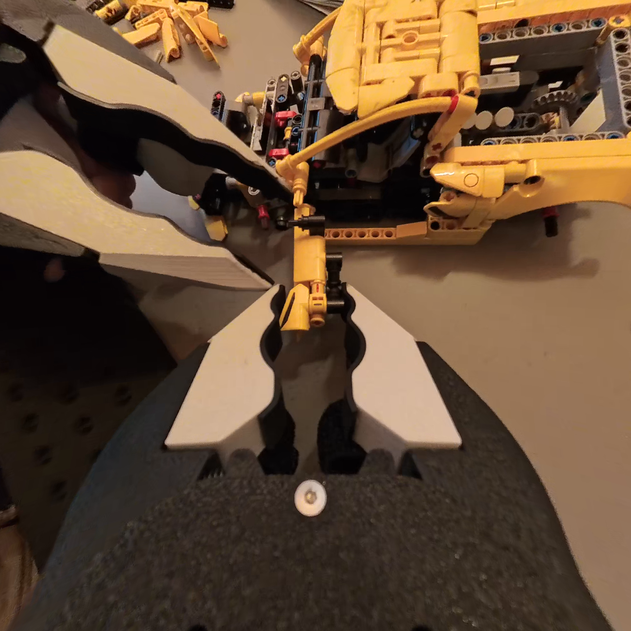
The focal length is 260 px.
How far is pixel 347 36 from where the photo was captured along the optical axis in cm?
11.9

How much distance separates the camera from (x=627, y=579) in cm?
11.3

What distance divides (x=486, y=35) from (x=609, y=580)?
0.834 feet

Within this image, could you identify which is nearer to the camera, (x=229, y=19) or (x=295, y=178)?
(x=295, y=178)

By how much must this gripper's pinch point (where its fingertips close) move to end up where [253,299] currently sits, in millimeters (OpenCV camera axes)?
(-39, 5, 21)

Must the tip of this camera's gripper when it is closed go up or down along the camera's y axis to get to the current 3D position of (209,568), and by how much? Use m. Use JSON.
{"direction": "down", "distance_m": 0.055}

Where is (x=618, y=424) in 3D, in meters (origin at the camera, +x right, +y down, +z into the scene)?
(0.144, 0.052, 0.126)

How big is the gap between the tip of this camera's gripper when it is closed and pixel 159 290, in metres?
0.113

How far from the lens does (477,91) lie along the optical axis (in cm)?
10.3

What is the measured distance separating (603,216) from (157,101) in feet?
0.759

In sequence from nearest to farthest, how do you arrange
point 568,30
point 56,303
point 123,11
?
1. point 568,30
2. point 56,303
3. point 123,11

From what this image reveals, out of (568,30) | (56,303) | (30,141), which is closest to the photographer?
(30,141)

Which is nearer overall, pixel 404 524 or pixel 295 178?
pixel 404 524

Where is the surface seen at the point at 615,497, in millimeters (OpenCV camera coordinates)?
(136, 83, 120)

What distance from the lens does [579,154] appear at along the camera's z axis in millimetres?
110

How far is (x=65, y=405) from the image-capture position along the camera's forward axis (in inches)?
5.85

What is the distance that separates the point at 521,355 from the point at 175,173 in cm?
20.8

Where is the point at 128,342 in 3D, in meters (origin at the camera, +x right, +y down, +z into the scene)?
(-0.114, 0.017, 0.161)

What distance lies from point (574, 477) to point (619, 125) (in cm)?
15.7

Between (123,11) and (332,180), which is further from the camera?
(123,11)

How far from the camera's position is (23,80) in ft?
0.310

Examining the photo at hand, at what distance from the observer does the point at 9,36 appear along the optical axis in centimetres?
9.4

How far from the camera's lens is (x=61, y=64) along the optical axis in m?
0.096

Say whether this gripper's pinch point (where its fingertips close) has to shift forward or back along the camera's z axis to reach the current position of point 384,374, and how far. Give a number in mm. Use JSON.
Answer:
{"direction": "back", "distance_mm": 71}

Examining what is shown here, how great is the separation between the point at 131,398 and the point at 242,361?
0.105 meters

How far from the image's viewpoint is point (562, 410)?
0.131 metres

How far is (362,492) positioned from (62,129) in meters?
0.179
